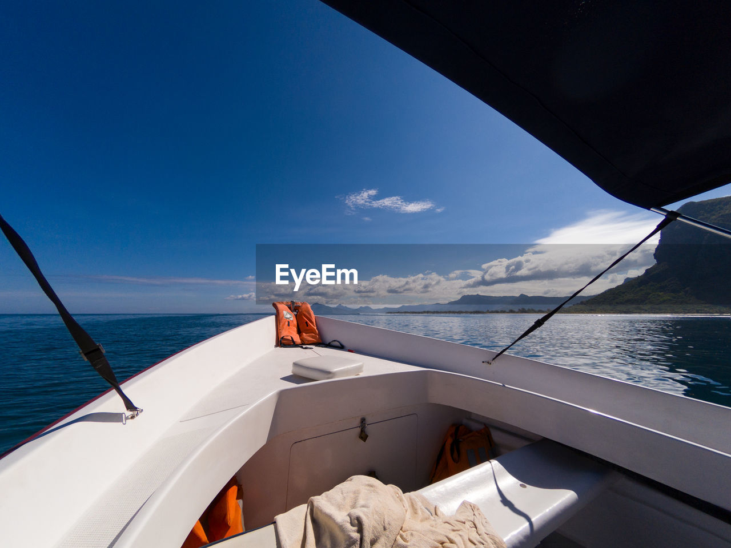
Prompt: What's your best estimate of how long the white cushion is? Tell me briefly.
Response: About 0.33 meters, I think.

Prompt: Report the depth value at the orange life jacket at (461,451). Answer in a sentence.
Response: Its depth is about 1.64 meters.

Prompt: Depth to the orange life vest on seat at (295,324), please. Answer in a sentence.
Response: It's roughly 2.82 meters from the lens.

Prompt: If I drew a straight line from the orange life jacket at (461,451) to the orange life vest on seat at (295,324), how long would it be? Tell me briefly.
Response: Around 1.64 meters, point to point.

